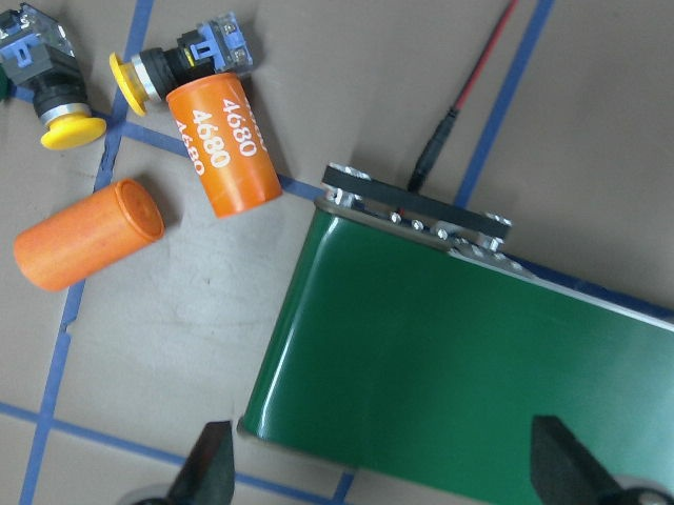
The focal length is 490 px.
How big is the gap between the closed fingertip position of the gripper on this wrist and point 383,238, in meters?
0.17

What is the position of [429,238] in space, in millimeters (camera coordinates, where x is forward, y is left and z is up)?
(316, -58, 11)

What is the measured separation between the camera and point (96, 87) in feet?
1.19

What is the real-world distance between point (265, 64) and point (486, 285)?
22.3 cm

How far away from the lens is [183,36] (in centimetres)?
32.3

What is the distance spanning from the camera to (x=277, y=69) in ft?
1.18

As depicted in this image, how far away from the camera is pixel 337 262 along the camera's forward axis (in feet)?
1.03

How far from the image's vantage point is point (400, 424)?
0.34m

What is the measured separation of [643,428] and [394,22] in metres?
0.34

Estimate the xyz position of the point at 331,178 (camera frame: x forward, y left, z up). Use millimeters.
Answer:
(311, 5, 49)

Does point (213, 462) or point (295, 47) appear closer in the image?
point (213, 462)

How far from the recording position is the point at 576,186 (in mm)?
380

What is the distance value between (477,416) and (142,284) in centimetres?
27.8

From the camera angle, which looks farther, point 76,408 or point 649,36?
point 76,408

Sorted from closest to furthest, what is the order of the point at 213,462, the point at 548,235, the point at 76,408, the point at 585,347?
1. the point at 213,462
2. the point at 585,347
3. the point at 548,235
4. the point at 76,408

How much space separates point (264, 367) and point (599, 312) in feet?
0.75

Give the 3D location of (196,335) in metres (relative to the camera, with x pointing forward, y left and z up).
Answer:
(0.408, 0.120, -0.067)

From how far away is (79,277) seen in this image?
369 mm

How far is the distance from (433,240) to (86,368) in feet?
1.02

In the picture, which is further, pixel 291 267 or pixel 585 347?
pixel 291 267

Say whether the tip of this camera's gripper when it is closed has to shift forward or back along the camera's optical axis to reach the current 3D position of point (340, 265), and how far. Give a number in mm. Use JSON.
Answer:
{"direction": "forward", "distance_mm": 156}

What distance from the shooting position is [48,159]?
37.6 cm

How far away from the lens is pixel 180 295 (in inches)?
15.75

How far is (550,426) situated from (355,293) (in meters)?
0.19

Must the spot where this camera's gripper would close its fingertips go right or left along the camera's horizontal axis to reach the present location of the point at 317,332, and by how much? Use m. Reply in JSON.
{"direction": "left", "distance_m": 0.027}

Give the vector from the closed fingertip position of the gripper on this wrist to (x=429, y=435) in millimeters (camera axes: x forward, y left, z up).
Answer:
(186, -51, -71)

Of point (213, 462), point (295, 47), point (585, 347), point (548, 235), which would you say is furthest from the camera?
point (548, 235)
